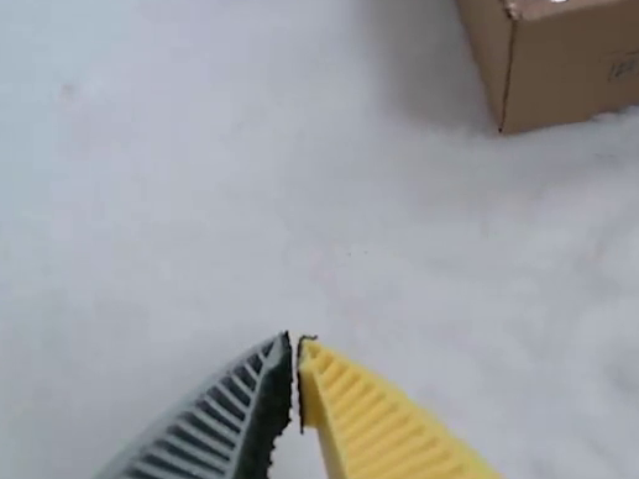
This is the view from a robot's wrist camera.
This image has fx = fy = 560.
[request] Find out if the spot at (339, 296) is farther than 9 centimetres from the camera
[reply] yes
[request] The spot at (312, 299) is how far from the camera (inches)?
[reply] The camera is 7.6 inches from the spot at (312, 299).
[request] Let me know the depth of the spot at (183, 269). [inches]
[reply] About 8.4 inches from the camera.
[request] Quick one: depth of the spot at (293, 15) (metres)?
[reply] Roughly 0.263 metres from the viewpoint.
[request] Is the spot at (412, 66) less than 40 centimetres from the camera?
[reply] yes
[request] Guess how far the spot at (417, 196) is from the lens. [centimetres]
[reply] 20.2 centimetres or so.
